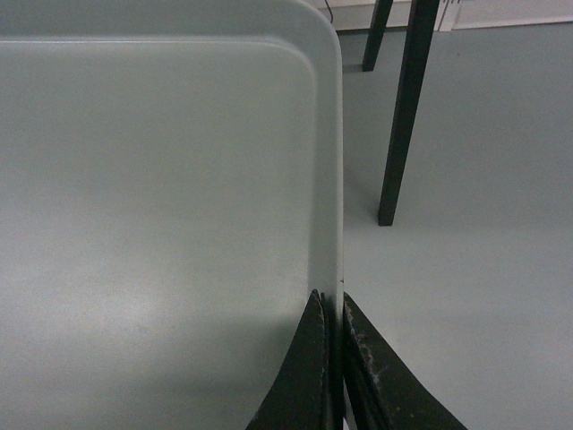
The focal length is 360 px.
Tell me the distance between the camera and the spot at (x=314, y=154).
5.3 inches
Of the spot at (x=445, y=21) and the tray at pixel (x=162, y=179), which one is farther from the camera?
the spot at (x=445, y=21)
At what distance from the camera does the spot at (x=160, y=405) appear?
3.8 inches
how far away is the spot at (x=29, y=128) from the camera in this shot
5.3 inches
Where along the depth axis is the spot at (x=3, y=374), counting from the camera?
3.9 inches
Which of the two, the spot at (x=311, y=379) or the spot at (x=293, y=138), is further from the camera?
the spot at (x=293, y=138)
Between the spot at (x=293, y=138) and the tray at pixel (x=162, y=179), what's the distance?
1.9 inches
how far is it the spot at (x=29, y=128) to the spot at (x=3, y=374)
3.4 inches
